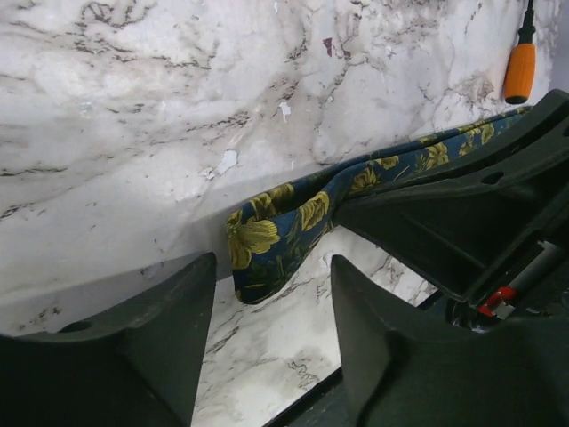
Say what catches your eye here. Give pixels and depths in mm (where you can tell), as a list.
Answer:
- marble table (132,116): 119 mm
- navy tie (284,222)

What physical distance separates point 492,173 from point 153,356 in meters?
0.155

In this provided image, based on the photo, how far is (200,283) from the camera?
124 mm

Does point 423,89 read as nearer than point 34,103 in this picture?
No

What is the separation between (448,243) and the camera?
17.3 cm

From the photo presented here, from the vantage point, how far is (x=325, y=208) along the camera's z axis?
0.175m

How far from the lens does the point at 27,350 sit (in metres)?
0.044

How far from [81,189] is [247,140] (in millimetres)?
71

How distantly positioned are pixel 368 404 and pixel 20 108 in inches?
4.76

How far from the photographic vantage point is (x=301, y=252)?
0.162 m

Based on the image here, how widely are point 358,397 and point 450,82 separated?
29.2 cm

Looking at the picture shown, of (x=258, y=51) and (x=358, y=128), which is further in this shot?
(x=358, y=128)

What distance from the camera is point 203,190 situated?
14.4 cm

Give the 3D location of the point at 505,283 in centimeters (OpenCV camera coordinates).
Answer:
(10.4, 3.1, 16.4)

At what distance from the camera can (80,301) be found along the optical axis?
118 mm

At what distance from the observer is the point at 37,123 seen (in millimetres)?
101

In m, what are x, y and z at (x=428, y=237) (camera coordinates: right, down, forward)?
(0.073, 0.010, 0.178)

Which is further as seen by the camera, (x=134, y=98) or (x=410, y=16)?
(x=410, y=16)
